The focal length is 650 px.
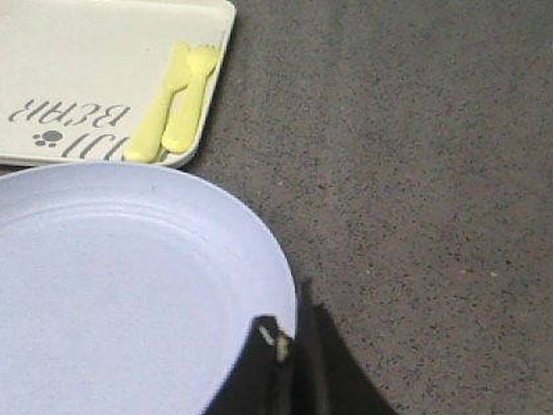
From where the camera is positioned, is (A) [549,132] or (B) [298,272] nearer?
(B) [298,272]

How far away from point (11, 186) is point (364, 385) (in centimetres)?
34.8

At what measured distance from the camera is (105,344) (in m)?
0.34

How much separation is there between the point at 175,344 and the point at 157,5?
1.290ft

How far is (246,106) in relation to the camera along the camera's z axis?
0.51 m

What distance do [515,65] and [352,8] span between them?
169 mm

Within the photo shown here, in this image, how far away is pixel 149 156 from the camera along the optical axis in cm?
44.3

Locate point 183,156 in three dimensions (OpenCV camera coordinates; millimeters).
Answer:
(-63, -35, 437)

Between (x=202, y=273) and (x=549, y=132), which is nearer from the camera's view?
(x=202, y=273)

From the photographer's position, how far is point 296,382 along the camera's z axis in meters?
0.09

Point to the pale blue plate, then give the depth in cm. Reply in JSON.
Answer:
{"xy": [49, 333], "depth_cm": 34.7}

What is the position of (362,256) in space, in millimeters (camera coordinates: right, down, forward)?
(52, 29, 392)

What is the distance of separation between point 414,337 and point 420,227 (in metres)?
0.09

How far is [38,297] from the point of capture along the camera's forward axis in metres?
0.36

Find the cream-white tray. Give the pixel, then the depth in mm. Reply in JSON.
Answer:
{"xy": [23, 57], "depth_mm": 546}

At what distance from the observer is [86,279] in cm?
37.3

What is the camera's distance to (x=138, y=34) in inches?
22.87

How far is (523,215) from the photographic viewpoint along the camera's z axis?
0.42 meters
